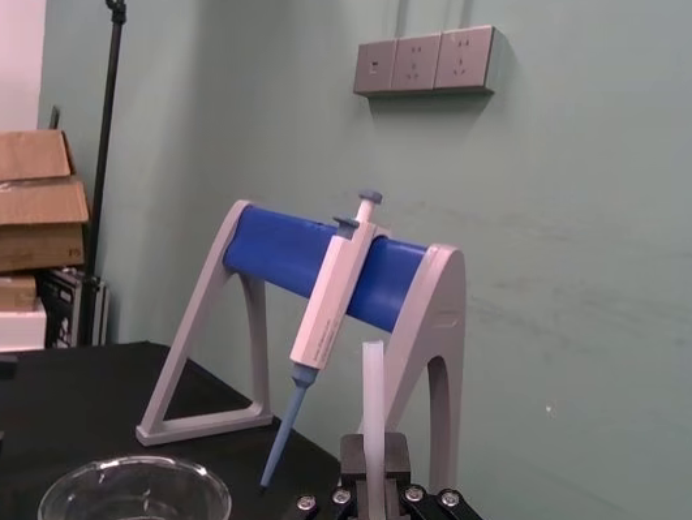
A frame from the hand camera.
Input: What's the depth of point (x=245, y=352) in this frame?
Output: Around 117.7 centimetres
Input: Which is farther away in this picture, point (x=456, y=308) or point (x=532, y=211)?
Output: Point (x=532, y=211)
Input: Determine whether point (x=550, y=344) is positioned at a distance of less than 140 centimetres from the camera.
Output: Yes
